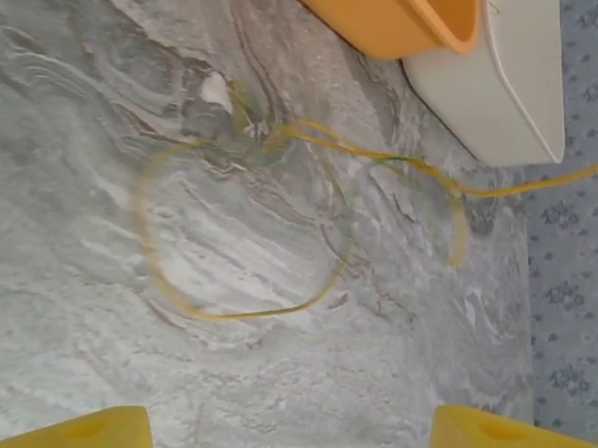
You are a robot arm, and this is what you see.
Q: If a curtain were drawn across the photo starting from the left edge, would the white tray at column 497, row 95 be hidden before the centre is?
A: no
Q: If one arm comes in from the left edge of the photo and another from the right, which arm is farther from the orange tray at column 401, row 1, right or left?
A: left
